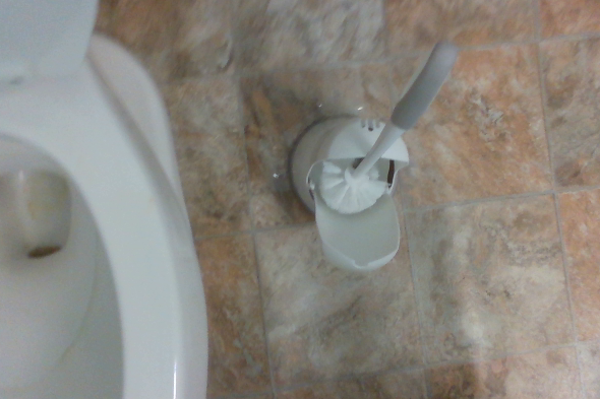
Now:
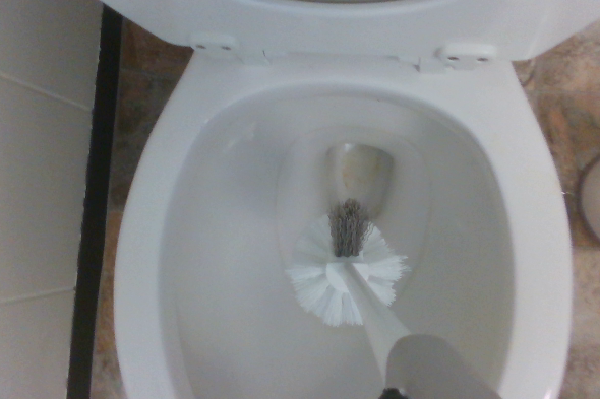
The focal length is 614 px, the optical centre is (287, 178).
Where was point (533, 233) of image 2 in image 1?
[136, 269]
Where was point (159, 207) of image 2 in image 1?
out of view
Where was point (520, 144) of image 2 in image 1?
[109, 173]
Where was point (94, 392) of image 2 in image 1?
out of view
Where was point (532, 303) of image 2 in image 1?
[144, 347]
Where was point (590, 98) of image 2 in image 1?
[288, 74]
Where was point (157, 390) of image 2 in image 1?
out of view
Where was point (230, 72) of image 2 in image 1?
out of view
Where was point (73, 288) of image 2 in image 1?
out of view
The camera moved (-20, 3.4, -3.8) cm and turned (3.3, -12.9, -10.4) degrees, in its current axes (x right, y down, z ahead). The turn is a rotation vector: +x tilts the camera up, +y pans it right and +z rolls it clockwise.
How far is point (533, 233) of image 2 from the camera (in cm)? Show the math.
Match in image 1: (136, 269)
Lens distortion: small
Without the rotation = (136, 269) rotated by (-3.3, 12.9, 10.4) degrees = (259, 286)
Disparity in x = 259 - 533 = -274 px
Pixels from centre = 259 - 287 = -28 px
Depth = (focal length * move right - pixels from centre * move ahead) / disparity = (614 * (-20) - (-28) * (-3.8)) / (-274) = (-12280 - 106.4) / (-274) = -12386.4 / (-274) = 45.2 cm
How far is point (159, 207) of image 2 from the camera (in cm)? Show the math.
Match in image 1: out of view, so can't triangulate
Estimated depth ≈ 50.6 cm
